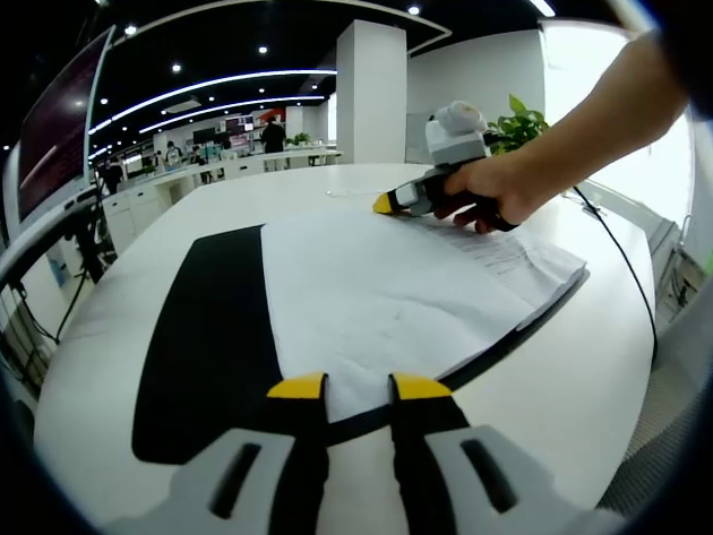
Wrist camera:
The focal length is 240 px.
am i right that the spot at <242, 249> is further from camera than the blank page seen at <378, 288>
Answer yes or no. Yes
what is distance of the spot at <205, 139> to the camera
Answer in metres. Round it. 4.00 metres
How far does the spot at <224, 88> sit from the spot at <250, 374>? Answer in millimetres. 6619 millimetres
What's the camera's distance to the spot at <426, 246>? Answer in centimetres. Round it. 25 centimetres
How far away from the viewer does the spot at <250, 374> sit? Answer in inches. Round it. 5 inches
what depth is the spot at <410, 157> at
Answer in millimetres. 3421 millimetres
